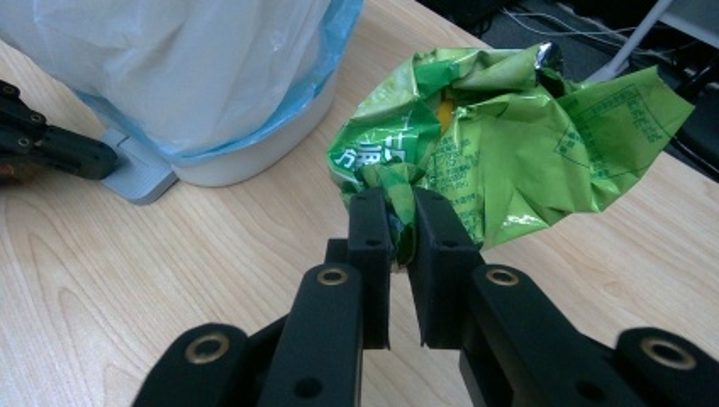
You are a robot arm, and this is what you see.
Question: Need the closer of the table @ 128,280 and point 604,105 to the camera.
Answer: point 604,105

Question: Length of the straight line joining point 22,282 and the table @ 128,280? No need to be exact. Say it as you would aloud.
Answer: six centimetres

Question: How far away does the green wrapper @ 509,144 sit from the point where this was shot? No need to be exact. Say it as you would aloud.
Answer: twelve centimetres

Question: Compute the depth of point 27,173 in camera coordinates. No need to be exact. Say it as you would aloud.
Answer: twenty-seven centimetres

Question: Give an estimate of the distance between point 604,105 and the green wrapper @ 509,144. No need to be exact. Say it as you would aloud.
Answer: three centimetres

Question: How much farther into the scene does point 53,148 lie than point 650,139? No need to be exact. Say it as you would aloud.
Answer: twelve centimetres

